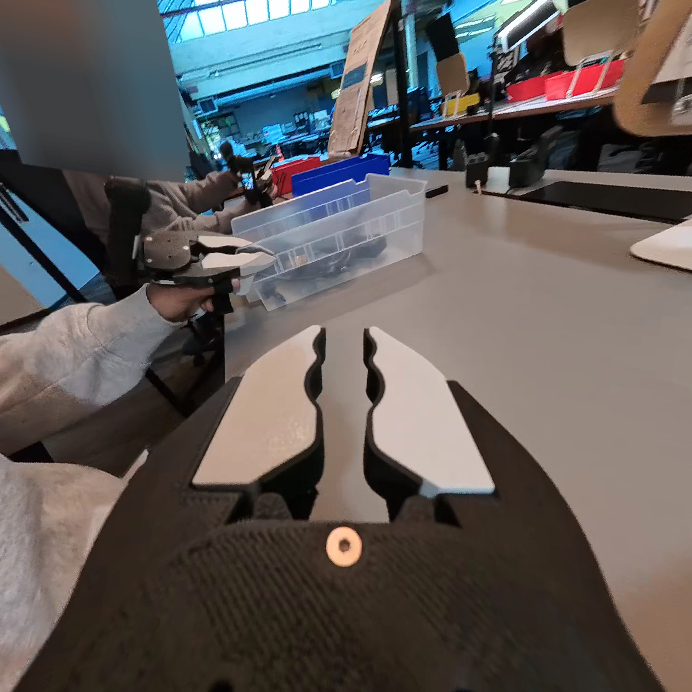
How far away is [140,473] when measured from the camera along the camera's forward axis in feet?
0.216

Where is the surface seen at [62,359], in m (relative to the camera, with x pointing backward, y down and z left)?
(-0.321, 0.015, 0.313)

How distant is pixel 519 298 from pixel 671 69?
21.8 cm

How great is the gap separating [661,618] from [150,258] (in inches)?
18.05

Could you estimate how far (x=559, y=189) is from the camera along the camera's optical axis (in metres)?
0.551

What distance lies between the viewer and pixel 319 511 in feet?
0.638

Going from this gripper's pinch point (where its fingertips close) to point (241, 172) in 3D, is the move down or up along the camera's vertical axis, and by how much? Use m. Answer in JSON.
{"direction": "up", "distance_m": 0.578}

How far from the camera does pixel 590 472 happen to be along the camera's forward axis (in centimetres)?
17.5

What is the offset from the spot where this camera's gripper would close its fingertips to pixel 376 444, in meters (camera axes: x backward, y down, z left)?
(0.072, 0.032, -0.008)

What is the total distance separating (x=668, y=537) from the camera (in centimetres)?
14.5

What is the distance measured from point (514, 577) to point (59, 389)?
0.443m

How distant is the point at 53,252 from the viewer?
3.420 meters

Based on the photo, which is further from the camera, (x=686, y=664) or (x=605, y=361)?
(x=605, y=361)

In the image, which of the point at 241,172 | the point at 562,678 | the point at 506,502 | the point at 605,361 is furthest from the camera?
the point at 241,172

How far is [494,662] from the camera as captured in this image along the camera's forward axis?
39 mm

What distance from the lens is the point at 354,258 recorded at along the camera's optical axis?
1.421ft

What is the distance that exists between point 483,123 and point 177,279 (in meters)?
2.584

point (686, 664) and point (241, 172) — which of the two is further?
point (241, 172)

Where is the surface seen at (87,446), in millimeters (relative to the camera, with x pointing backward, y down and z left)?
(-1424, 491, 1270)

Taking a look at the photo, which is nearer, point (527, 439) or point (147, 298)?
point (527, 439)

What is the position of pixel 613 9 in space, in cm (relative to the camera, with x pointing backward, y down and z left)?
(-126.1, -146.0, -116.1)

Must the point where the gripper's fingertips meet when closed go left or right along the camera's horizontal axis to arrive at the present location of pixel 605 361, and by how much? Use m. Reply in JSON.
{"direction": "right", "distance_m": 0.209}

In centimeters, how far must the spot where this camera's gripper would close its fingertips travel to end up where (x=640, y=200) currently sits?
57.2

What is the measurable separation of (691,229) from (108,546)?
561 millimetres

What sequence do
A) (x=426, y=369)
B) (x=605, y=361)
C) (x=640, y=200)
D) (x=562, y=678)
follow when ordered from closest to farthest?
(x=562, y=678) < (x=426, y=369) < (x=605, y=361) < (x=640, y=200)

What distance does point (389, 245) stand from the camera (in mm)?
440

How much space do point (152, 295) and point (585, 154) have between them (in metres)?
2.508
